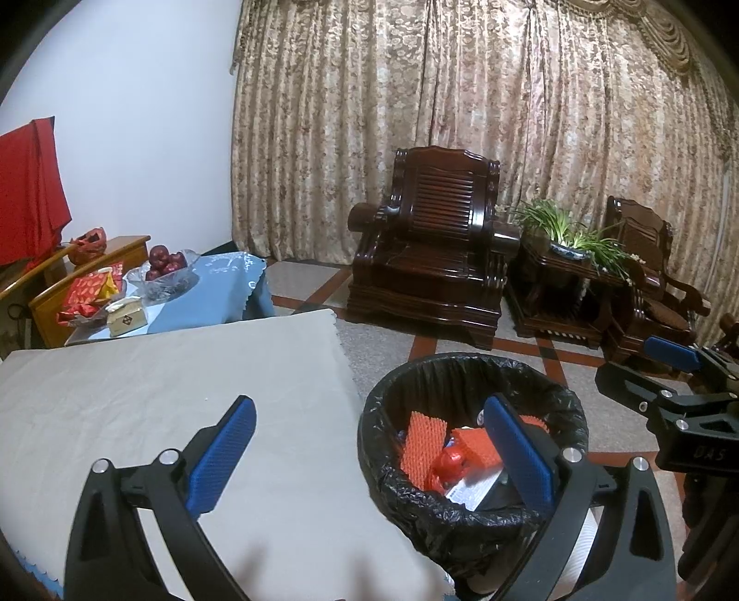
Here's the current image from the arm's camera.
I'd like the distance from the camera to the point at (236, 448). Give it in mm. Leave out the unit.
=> 89
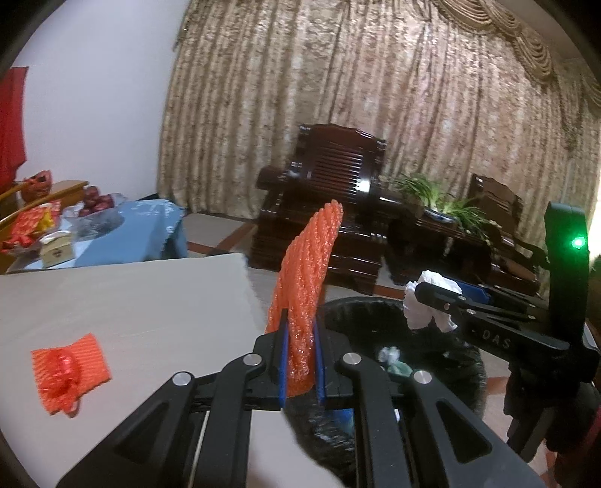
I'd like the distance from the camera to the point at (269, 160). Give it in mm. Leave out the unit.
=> 1975
